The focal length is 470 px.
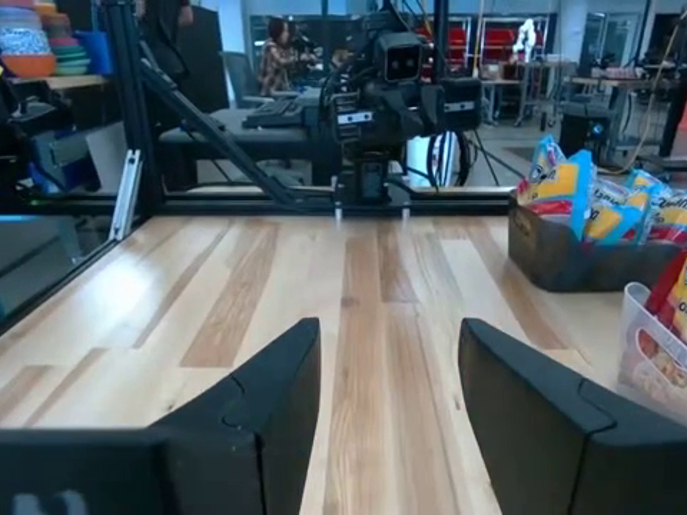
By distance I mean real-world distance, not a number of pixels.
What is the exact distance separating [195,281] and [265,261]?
0.284 ft

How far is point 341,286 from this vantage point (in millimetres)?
499

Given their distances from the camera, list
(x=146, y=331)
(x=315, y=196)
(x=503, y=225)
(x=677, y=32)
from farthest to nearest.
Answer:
(x=677, y=32), (x=315, y=196), (x=503, y=225), (x=146, y=331)

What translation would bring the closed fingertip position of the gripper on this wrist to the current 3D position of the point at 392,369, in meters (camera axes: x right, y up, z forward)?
(0.028, -0.070, 0.260)

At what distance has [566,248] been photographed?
486 mm

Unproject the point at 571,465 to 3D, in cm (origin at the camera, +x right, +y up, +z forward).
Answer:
(3.0, -2.8, 6.0)

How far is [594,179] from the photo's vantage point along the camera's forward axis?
1.616 ft

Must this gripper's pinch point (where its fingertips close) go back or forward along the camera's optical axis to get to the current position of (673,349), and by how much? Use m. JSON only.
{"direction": "forward", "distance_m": 0.174}

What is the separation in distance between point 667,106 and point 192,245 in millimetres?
4543

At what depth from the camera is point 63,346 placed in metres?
0.39

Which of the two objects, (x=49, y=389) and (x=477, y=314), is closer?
(x=49, y=389)

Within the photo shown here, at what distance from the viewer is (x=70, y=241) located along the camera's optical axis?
0.62 meters

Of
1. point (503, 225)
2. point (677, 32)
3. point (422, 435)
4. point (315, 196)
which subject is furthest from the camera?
point (677, 32)

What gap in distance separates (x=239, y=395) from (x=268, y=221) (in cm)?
63.2

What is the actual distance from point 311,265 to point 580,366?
300mm

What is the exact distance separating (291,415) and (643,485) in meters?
0.05

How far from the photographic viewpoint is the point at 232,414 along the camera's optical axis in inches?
2.45

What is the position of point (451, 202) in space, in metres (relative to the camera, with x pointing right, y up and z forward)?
(0.173, 0.088, 0.741)

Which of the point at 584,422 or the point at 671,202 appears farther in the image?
the point at 671,202

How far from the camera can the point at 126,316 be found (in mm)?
438

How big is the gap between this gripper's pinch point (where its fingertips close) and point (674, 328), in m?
0.28

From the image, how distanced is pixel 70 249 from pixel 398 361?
453mm

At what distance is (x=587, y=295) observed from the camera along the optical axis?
1.584 ft

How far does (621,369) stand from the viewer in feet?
1.12

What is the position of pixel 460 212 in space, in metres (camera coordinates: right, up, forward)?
(0.184, 0.071, 0.729)

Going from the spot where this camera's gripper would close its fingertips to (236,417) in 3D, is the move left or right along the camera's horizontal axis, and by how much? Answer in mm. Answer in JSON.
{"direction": "left", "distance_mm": 26}

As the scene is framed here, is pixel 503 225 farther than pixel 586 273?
Yes
